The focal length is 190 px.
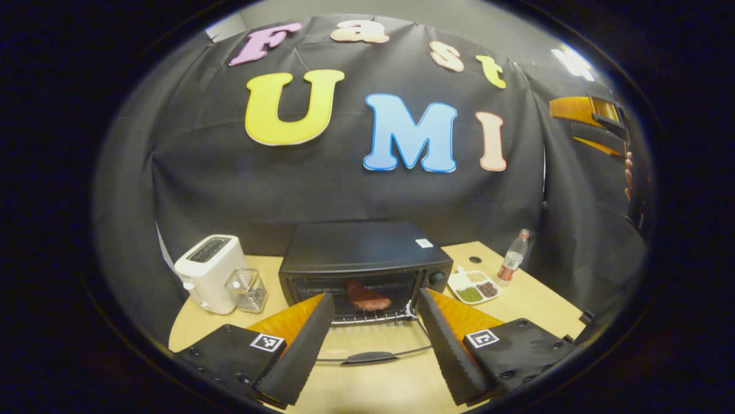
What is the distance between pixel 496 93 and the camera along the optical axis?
1.926 feet

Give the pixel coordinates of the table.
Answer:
(541, 305)

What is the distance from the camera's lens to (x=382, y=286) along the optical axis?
463 millimetres

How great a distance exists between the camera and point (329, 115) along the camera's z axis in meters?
0.527

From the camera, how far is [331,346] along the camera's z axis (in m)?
0.290

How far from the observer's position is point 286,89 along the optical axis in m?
0.475

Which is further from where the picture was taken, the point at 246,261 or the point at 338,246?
the point at 246,261

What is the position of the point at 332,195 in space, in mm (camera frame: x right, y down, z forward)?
(-114, -42, 609)

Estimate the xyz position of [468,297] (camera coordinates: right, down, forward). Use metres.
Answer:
(0.283, 0.289, 0.416)

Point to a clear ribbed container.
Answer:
[248, 290]

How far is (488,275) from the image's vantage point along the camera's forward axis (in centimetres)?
51.4

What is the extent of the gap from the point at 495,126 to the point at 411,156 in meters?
0.473

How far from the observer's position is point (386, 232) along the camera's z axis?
0.473 metres

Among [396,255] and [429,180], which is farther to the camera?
[429,180]

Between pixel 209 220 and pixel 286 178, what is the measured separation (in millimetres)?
397

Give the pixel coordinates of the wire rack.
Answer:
(370, 316)

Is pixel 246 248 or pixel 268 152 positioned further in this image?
pixel 246 248

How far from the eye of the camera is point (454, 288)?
46.2 cm

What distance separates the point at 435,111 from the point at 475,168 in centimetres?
30.5

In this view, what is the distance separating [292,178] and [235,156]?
0.231 metres
